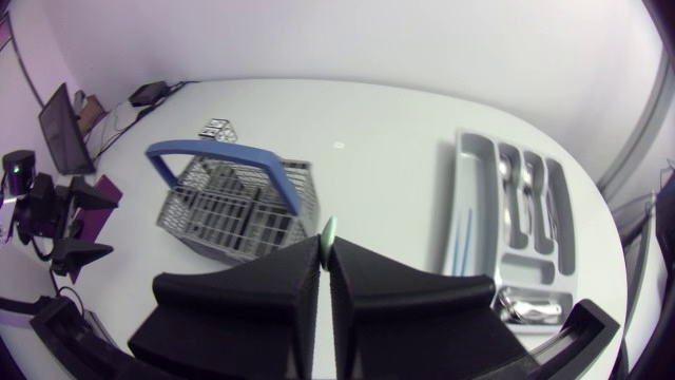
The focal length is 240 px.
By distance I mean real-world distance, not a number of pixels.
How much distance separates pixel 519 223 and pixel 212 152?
0.475 meters

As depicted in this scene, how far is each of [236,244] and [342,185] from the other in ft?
0.770

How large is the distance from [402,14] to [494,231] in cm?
51.4

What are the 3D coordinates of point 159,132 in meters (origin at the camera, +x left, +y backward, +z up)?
(0.573, -0.663, 0.155)

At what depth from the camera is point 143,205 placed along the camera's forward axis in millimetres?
474

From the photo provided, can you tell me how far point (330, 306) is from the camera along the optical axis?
0.311m

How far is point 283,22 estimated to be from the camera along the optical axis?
0.574m

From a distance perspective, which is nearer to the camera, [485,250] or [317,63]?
[485,250]

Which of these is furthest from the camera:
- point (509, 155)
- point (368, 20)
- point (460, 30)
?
point (368, 20)

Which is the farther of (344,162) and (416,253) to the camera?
(344,162)

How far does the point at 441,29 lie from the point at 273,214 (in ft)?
1.843

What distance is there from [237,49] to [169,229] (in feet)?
2.149

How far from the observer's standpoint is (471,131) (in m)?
0.414

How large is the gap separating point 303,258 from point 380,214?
0.340 m

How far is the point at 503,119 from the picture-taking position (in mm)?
510

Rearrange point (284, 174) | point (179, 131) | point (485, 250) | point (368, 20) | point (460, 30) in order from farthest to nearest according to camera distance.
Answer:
point (179, 131), point (368, 20), point (460, 30), point (485, 250), point (284, 174)

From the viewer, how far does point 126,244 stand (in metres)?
0.407

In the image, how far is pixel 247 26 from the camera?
60.9 centimetres

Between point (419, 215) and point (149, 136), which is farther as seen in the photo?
point (149, 136)

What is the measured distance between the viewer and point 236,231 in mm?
271

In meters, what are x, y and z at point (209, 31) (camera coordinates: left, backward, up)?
(0.410, -0.643, 0.508)

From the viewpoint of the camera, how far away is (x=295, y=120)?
580mm

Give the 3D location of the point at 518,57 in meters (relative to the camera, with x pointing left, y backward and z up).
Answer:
(-0.492, -0.413, 0.311)
